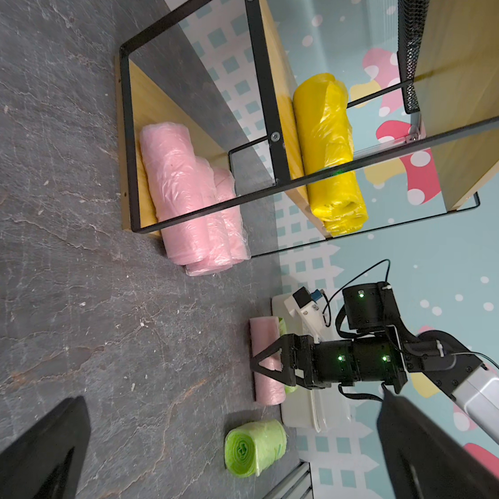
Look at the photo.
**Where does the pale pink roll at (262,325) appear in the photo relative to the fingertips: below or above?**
Above

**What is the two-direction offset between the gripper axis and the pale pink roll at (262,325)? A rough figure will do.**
Right 6cm, down 26cm

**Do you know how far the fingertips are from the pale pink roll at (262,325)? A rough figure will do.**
44cm

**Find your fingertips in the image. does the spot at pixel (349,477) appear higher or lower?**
Lower

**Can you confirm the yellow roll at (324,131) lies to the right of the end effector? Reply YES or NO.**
YES

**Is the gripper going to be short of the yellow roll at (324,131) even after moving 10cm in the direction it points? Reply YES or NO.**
YES

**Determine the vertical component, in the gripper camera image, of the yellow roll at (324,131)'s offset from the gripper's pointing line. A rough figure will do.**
Up 5cm

